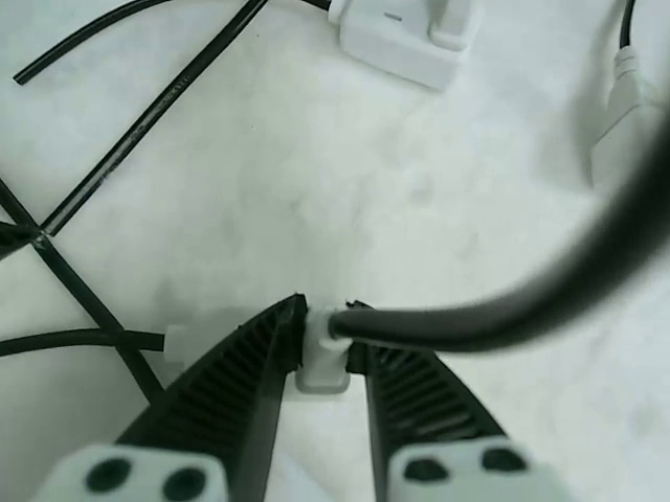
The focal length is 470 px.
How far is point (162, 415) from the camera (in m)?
0.087
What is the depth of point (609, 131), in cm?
16.6
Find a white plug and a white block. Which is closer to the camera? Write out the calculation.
White plug: pixel (321, 361), depth ≈ 12.0 cm
White block: pixel (398, 43), depth ≈ 16.8 cm
Comparison: 12.0 < 16.8
Closer: white plug
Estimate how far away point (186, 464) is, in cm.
7.4
